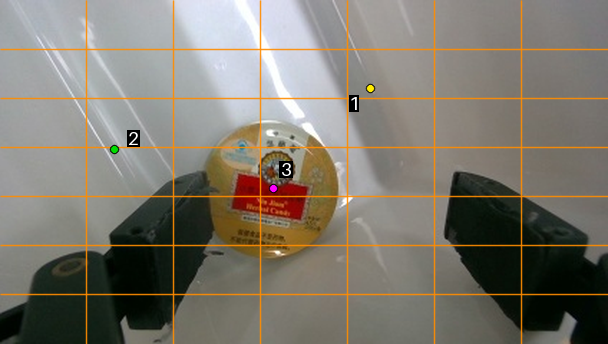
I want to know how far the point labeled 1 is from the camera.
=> Somewhere near 19.1 cm.
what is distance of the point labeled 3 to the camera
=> Looks like 16.3 cm.
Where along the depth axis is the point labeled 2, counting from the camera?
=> Maybe 16.6 cm.
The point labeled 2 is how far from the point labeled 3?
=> Best guess: 8.8 cm.
